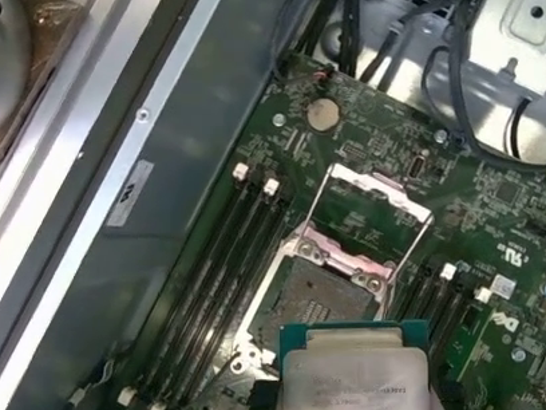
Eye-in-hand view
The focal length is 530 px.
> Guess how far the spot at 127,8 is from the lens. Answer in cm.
About 37.2 cm.
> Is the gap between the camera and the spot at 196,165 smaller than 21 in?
yep
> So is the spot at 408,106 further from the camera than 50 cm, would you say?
nope
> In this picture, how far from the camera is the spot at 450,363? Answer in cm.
It's 29.8 cm away.
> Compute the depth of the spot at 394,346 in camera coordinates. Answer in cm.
About 15.6 cm from the camera.
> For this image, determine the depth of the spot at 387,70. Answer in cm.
Approximately 34.0 cm.
